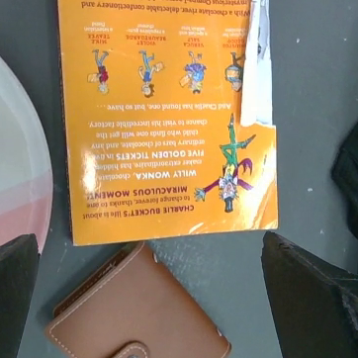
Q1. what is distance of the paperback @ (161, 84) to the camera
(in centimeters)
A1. 22.7 cm.

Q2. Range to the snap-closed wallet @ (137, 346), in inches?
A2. 9.0 in.

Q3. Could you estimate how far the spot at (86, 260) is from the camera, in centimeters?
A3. 23.1 cm.

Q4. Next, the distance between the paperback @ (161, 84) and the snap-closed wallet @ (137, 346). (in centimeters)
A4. 15.8 cm.

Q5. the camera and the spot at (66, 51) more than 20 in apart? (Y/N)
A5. N.

